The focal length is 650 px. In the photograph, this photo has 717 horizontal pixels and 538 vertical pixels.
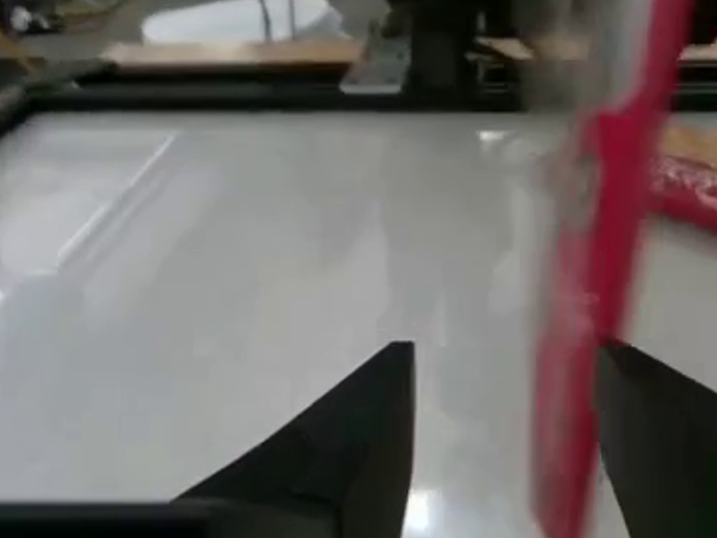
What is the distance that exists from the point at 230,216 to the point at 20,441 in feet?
0.603

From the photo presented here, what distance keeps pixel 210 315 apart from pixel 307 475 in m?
0.308

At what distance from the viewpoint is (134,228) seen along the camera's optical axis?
0.444m

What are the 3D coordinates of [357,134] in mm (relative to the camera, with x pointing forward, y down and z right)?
(512, -106, 1)

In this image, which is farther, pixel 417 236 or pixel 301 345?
pixel 417 236

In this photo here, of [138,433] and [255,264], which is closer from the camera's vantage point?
[138,433]

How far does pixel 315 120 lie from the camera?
541 millimetres

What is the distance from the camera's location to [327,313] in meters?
0.352

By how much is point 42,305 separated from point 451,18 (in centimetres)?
35.0

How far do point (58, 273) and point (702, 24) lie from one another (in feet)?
1.218

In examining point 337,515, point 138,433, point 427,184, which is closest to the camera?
point 337,515

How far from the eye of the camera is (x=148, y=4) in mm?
3982

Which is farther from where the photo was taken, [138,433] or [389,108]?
[389,108]

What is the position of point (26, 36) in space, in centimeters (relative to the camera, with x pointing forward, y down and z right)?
(366.3, -123.6, -174.2)

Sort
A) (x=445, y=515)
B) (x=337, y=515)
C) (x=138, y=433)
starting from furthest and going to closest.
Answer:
(x=138, y=433) > (x=445, y=515) > (x=337, y=515)

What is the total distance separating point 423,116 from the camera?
0.525 m

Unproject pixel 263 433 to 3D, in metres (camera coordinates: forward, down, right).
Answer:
(0.295, 0.073, -0.041)

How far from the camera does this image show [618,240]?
110 mm

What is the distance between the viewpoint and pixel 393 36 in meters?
0.605

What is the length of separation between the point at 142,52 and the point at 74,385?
446 millimetres

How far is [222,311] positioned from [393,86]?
262mm

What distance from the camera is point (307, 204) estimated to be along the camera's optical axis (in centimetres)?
44.0

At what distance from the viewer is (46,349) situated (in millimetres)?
360
